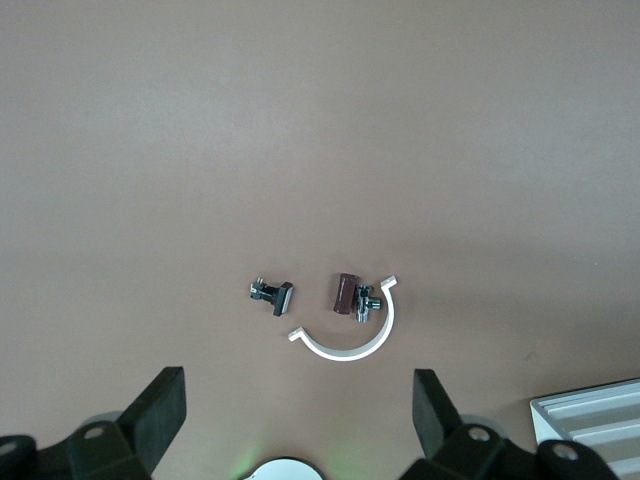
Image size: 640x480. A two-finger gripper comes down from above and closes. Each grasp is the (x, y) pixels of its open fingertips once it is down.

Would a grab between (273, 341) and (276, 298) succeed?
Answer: No

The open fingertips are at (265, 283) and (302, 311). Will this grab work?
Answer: No

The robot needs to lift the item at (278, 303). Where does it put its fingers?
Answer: [[245, 294], [296, 300]]

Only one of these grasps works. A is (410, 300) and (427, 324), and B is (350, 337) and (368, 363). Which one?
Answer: B

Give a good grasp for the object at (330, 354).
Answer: [[359, 338], [373, 355]]

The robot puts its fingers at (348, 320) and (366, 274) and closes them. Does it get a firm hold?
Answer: Yes

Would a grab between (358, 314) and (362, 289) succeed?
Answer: No

